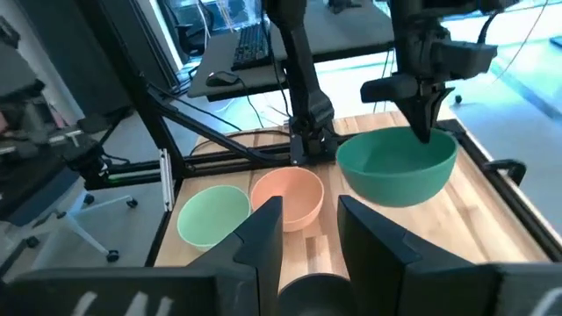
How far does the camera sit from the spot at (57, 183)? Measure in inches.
approx. 55.8in
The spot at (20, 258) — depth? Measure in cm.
approx. 174.7cm
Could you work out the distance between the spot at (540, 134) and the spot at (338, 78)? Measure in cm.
approx. 163.9cm
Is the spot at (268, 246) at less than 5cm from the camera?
no
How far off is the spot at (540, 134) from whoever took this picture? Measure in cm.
approx. 193.7cm
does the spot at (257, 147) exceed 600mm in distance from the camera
yes
